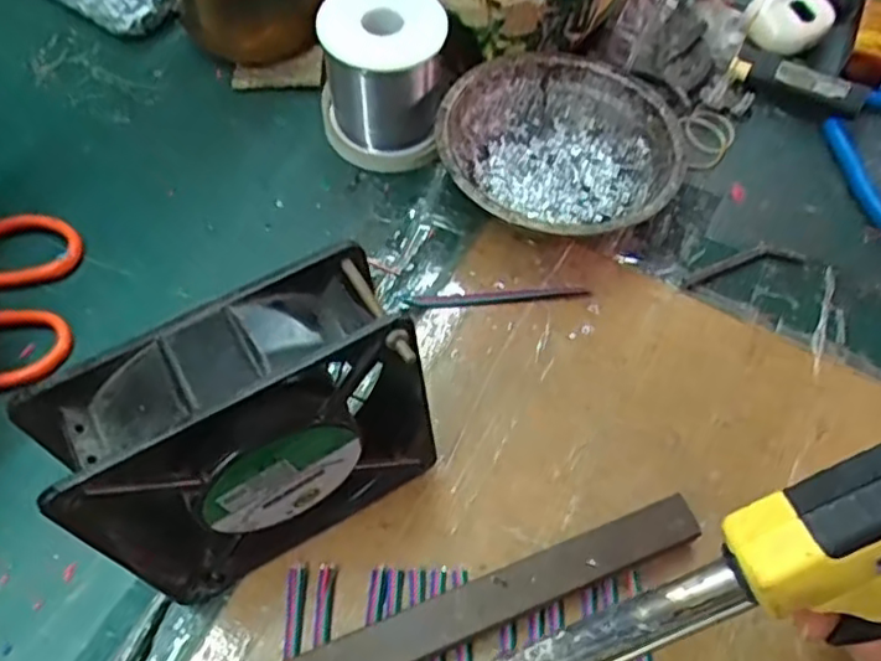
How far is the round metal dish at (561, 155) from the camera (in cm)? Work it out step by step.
Opposite edges: (435, 141), (683, 141)
Physical size: about 13.4 cm
Size in pixels = 683 - 435 = 248 px
Focal length: about 760 px
Depth = focal length * physical size / size in pixels = 760 * 13.4 / 248 = 41.1 cm
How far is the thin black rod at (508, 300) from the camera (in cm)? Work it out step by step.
Opposite edges: (406, 305), (590, 291)
Physical size: about 9.5 cm
Size in pixels = sqrt((590 - 406)^2 + (305 - 291)^2) = 185 px
Depth = focal length * physical size / size in pixels = 760 * 9.5 / 185 = 39.0 cm
